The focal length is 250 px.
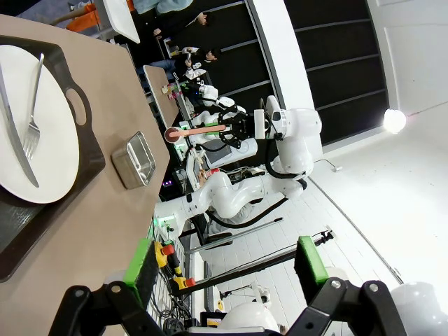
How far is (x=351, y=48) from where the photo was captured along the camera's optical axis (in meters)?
4.692

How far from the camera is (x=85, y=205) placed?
1.388 ft

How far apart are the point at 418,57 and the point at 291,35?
2672 millimetres

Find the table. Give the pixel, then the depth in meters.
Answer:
(120, 91), 0.806 meters

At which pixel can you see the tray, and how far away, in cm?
[91, 158], 47.8 cm

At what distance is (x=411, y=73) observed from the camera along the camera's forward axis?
13.109 feet

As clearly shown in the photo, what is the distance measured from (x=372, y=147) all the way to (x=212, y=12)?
433.9cm

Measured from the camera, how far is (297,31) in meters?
4.486

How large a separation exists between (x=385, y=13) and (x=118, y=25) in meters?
5.643

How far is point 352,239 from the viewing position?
2.940 m

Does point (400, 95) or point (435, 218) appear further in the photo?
point (400, 95)

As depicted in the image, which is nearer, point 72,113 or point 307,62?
point 72,113

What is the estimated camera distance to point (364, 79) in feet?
16.318

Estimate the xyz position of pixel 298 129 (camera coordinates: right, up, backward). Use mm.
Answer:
(225, 128, -732)

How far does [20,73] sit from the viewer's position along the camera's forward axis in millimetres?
281

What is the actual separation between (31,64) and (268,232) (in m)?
3.798

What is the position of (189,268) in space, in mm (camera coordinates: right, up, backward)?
(-185, -526, -1314)

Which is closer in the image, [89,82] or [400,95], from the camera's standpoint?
[89,82]

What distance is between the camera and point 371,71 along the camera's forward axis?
16.107ft
